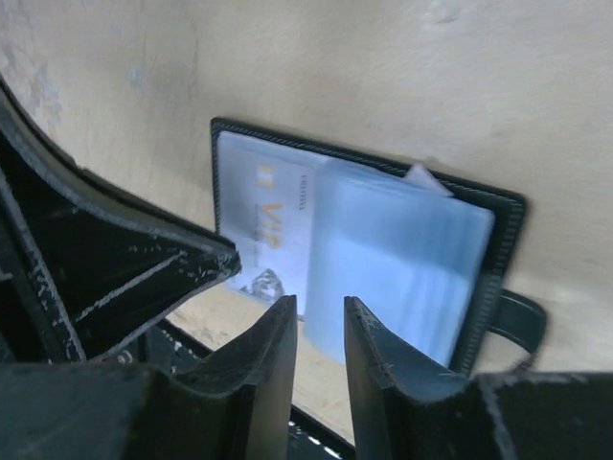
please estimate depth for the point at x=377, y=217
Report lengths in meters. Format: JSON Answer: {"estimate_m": 0.178}
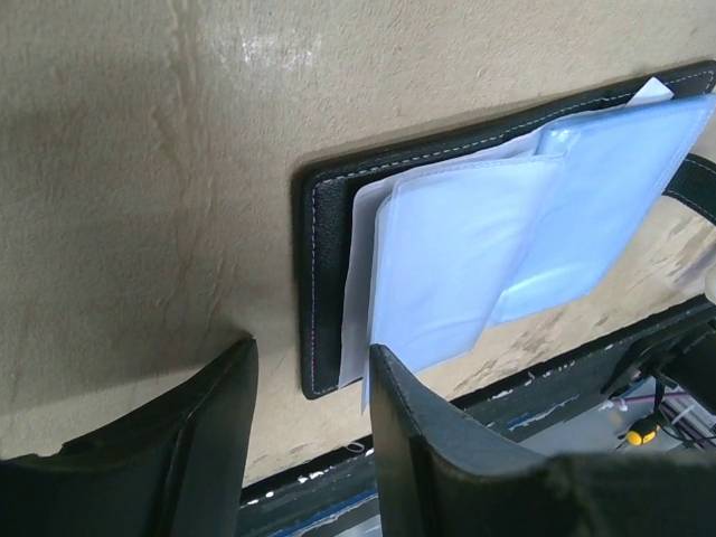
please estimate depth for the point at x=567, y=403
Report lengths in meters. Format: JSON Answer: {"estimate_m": 0.413}
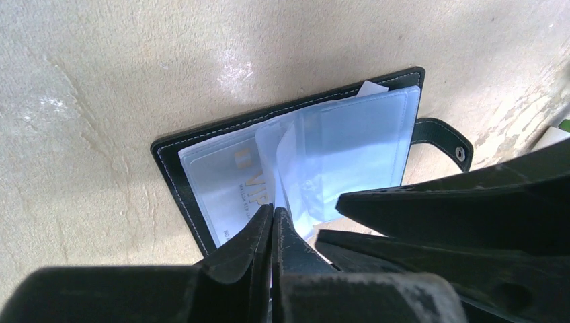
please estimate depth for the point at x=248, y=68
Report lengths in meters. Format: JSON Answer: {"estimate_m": 0.134}
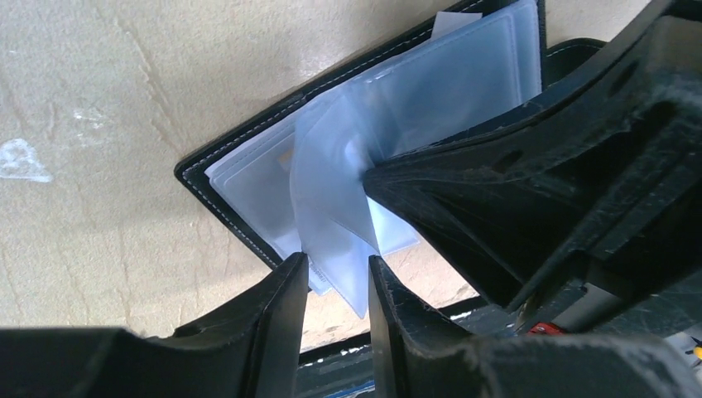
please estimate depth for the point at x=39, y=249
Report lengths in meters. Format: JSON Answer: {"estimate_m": 0.141}
